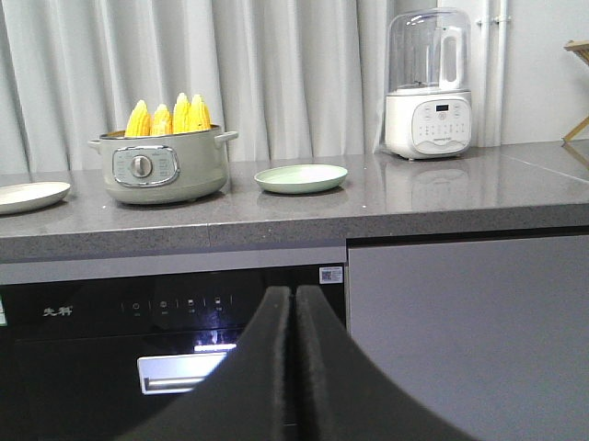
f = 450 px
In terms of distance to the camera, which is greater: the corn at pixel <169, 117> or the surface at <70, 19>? the surface at <70, 19>
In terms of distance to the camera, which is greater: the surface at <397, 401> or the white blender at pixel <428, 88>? the white blender at pixel <428, 88>
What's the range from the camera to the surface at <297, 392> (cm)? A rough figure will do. 11 cm
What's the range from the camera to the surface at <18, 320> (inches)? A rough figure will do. 31 in
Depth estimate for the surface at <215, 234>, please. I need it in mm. 744 mm
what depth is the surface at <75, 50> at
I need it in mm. 1266 mm
